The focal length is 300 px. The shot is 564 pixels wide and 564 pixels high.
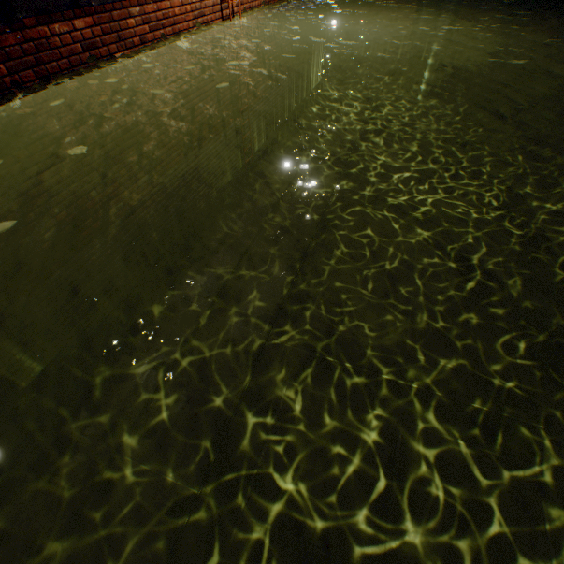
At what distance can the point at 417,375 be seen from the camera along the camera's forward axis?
5.17 metres

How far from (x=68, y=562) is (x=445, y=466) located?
16.2 ft

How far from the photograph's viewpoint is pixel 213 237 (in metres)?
6.66

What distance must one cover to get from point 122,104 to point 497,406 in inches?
285

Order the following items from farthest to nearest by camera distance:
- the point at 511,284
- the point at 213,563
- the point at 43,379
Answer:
1. the point at 511,284
2. the point at 43,379
3. the point at 213,563

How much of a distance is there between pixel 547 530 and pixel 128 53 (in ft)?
27.3

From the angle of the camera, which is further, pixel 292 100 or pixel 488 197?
pixel 292 100

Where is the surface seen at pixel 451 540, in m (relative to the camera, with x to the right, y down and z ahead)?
(2.18, 3.32, 3.91)

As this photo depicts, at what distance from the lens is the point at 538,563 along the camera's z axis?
3.70 meters

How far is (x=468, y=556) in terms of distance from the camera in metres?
3.81

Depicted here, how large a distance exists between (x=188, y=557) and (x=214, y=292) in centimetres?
385

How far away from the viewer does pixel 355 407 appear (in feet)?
16.1

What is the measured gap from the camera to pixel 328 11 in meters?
15.1

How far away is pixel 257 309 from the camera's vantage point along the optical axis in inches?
234

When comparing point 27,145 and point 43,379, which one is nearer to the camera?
point 27,145

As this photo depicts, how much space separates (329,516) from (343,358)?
2256 millimetres

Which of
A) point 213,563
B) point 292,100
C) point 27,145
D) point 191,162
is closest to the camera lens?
point 27,145

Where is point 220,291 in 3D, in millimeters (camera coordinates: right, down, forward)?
(-1226, 182, 5967)

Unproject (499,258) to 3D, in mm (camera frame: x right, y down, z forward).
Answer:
(5205, -563, 7109)

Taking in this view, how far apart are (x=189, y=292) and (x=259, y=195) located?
3.50 meters

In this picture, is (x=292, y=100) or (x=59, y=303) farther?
(x=292, y=100)

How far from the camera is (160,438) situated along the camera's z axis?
14.4ft

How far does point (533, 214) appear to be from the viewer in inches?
312
